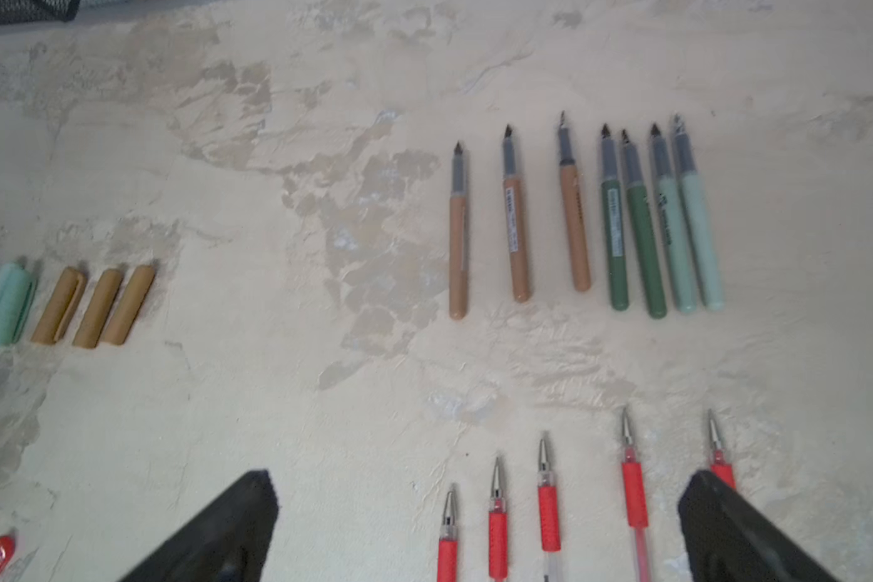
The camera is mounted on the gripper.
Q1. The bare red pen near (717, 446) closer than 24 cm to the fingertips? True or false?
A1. True

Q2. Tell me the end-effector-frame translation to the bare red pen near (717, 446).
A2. Right: 13.2 cm, then down: 10.1 cm, then forward: 10.0 cm

